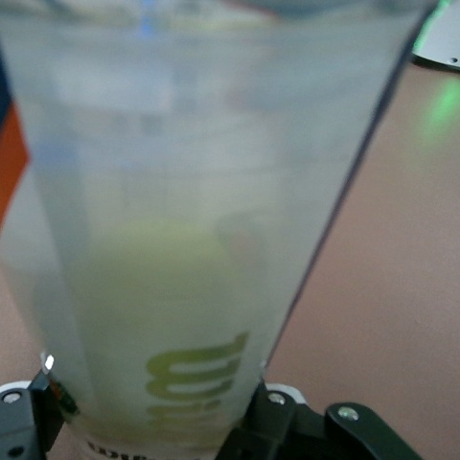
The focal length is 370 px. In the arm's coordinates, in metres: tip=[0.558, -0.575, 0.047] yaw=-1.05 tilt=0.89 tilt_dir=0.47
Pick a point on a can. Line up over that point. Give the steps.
Can: pixel (164, 211)
Spot straight below the gripper: (154, 414)
Gap right in the picture ~ 0.002 m
Gap up in the picture ~ -0.027 m, after correcting for the viewing angle (in raw pixels, the point is above the landing spot)
Picture right, in the arm's axes = (cos(yaw), sin(yaw)) = (cos(-1.05), sin(-1.05)) = (0.498, -0.867)
Picture up, in the arm's axes = (-sin(yaw), cos(yaw)) = (0.867, 0.498)
Move = gap right * picture right + gap up * picture up = 0.002 * (0.498, -0.867) + (-0.027) * (0.867, 0.498) = (-0.022, -0.015) m
Target = tip + move = (0.558, -0.575) + (-0.022, -0.015) = (0.536, -0.590) m
Length of the move = sqrt((-0.022)**2 + (-0.015)**2) = 0.027 m
Already lined up (within 0.02 m)? 0.027 >= 0.02, so no
